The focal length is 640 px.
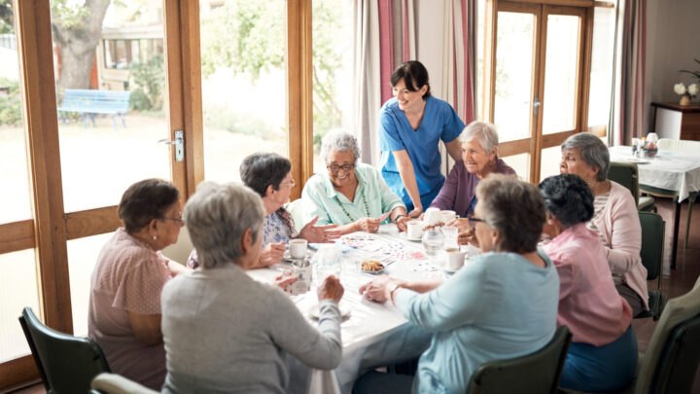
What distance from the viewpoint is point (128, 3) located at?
3340 millimetres

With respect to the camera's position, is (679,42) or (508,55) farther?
(679,42)

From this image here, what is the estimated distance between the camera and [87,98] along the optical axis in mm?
3244

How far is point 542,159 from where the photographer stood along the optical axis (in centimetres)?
716

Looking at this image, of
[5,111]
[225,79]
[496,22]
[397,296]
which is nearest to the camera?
[397,296]

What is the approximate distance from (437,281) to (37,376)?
2.20 meters

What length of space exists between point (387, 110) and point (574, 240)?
6.34 ft

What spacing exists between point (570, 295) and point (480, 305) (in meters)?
0.58

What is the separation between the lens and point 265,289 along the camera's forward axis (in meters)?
1.60

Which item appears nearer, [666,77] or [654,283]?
[654,283]

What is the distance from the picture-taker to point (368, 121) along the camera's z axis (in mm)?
4676

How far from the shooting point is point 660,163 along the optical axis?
4930 millimetres

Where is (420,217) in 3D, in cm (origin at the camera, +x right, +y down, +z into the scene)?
(37, 11, 332)

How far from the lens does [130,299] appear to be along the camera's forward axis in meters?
1.94

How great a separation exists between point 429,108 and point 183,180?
152cm

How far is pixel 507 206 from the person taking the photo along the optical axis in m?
1.76

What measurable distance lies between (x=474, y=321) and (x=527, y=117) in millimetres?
5422

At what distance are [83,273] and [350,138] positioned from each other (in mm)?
1573

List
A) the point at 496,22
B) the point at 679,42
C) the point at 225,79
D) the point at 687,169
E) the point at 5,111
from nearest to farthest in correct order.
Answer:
the point at 5,111 < the point at 225,79 < the point at 687,169 < the point at 496,22 < the point at 679,42

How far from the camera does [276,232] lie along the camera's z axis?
110 inches

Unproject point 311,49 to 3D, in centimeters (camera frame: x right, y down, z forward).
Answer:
(-26, -99, 426)

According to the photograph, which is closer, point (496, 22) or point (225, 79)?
point (225, 79)

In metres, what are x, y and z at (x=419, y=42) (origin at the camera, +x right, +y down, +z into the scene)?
(0.55, -1.23, 5.09)
